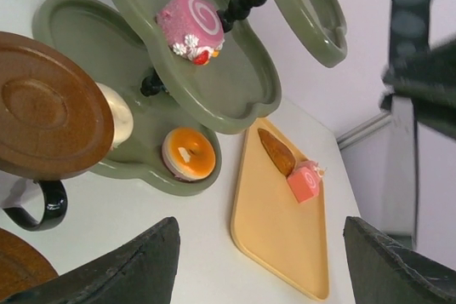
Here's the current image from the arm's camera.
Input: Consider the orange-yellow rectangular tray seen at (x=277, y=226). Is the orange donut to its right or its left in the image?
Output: Left.
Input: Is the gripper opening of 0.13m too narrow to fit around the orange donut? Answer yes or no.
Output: No.
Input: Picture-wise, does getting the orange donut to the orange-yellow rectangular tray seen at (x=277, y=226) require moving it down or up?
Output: Down.
